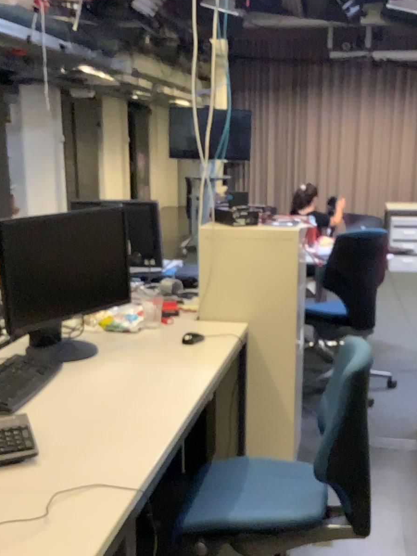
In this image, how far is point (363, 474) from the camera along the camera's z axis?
6.78 ft

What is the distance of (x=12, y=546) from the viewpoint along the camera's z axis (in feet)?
4.38

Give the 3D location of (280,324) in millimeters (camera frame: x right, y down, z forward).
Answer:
(293, 191, 3058)

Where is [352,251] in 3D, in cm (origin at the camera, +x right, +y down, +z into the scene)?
(80, -15, 415)

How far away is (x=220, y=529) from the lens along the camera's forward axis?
2018 millimetres

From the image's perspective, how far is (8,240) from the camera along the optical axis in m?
2.36

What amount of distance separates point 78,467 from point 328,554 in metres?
1.25

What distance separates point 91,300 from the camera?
2662 millimetres

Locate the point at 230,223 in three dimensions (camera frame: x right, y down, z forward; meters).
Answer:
(0.10, -0.23, 3.17)

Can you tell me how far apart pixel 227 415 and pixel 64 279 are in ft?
3.17

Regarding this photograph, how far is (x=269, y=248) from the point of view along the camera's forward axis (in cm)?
301

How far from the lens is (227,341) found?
272 cm

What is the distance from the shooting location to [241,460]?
2.46 metres

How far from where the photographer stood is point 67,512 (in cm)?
147
